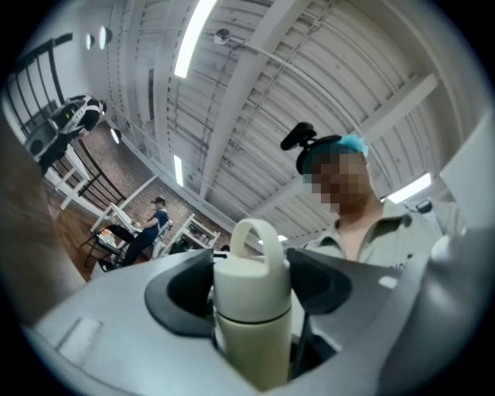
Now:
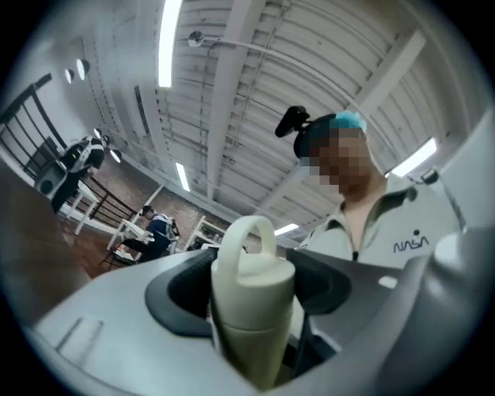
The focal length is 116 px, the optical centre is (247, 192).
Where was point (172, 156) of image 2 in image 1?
[172, 148]
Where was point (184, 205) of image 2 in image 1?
[175, 199]
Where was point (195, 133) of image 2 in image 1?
[199, 129]
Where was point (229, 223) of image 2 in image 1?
[218, 225]
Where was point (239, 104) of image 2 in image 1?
[248, 110]
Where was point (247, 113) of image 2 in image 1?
[254, 120]
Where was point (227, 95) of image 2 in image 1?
[238, 98]
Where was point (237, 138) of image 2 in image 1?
[240, 142]
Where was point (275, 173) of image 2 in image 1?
[271, 183]
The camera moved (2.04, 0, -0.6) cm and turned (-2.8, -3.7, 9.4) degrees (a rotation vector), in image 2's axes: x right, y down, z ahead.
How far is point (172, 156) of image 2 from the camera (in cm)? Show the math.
Match in image 1: (172, 148)
Lens distortion: too large to triangulate
Estimated depth ≈ 297.7 cm
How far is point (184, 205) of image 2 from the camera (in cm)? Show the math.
Match in image 1: (175, 199)
Lens distortion: too large to triangulate
Estimated depth ≈ 357.8 cm
